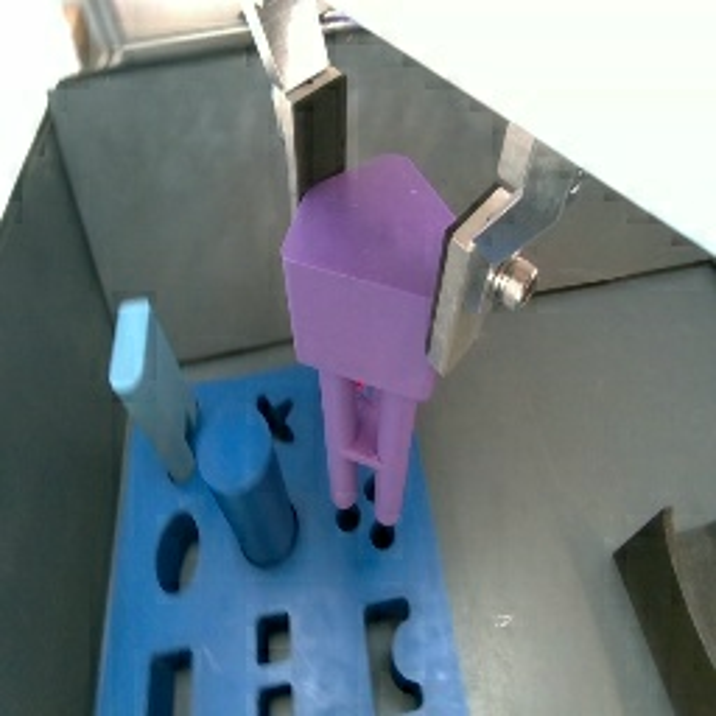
- Along the viewing direction, how far away is pixel (107, 429)? (Unit: millimetres) Return JSON.
- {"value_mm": 399}
- is pixel (130, 560) nearer to camera compared to pixel (258, 295)
Return JSON.
- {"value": true}
- Distance between pixel (174, 378) and pixel (384, 457) please
(Unit: millimetres) Return JSON.
- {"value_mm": 176}
- So how far away from us is pixel (636, 384) in this picture? (Unit: millimetres) Return JSON.
- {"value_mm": 421}
- Okay, pixel (152, 465) versus pixel (384, 457): which one's closer to the camera? Return JSON.
- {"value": "pixel (384, 457)"}
- What distance separates pixel (174, 378) from the camera? (Unit: millimetres) Return JSON.
- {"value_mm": 318}
- Distance between pixel (107, 429) and pixel (130, 560) please
(Unit: millimetres) Return JSON.
- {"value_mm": 122}
- How long would a straight line from pixel (258, 295) to pixel (636, 384) be? (Unit: millimetres) Return JSON.
- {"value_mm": 376}
